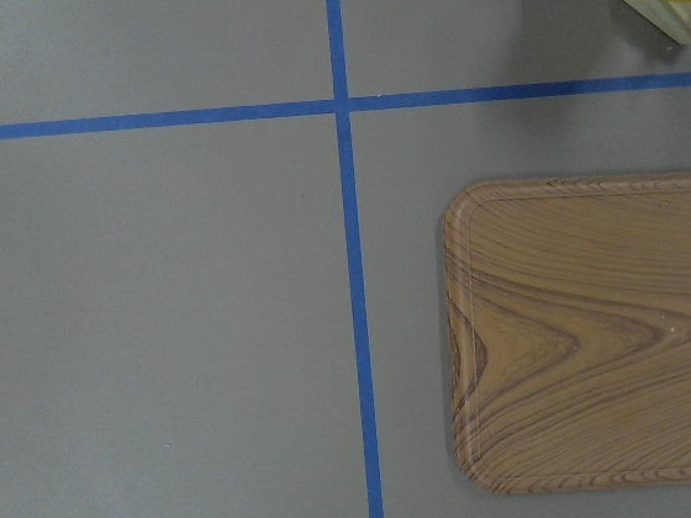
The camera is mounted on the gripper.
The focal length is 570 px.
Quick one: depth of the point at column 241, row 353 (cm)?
40.7 centimetres

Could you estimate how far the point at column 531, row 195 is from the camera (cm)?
39.9 centimetres

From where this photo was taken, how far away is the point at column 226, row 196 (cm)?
40.5 centimetres

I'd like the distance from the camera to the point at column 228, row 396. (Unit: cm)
40.7 centimetres

